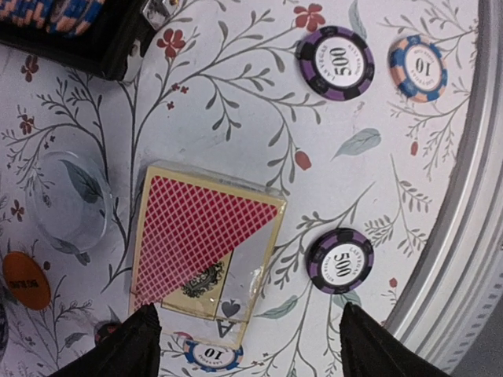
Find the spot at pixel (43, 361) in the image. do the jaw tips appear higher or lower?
higher
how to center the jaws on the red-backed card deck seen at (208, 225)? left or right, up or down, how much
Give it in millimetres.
19 millimeters left, 20 millimeters up
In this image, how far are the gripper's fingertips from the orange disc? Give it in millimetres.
168 millimeters
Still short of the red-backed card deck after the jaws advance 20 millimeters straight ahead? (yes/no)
yes
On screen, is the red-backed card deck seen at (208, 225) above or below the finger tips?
above
